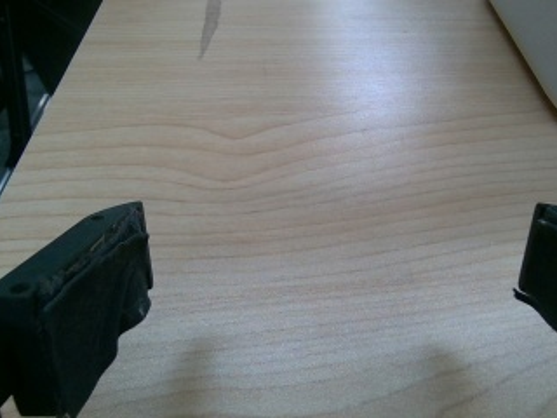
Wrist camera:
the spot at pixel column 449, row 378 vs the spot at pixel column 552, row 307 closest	spot at pixel column 552, row 307
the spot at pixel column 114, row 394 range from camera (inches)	4.2
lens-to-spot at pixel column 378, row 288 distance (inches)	4.9
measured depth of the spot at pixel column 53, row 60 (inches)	44.3
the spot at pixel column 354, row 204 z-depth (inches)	5.8
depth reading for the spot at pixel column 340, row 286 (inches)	5.0
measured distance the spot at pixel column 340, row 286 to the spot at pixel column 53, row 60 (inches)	50.9
